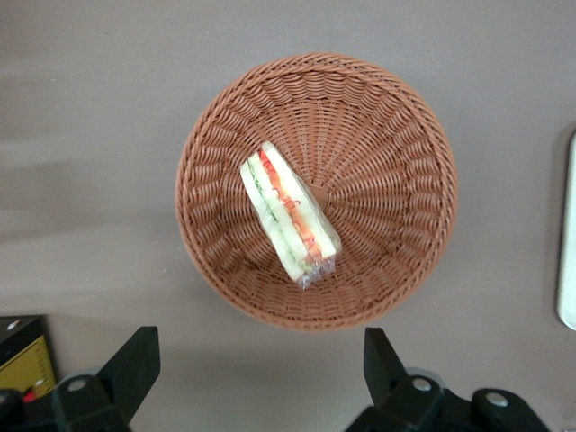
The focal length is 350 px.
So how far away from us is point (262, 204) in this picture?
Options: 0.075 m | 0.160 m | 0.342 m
0.342 m
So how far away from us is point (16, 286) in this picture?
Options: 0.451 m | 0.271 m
0.451 m
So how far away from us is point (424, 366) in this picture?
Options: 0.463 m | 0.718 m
0.463 m
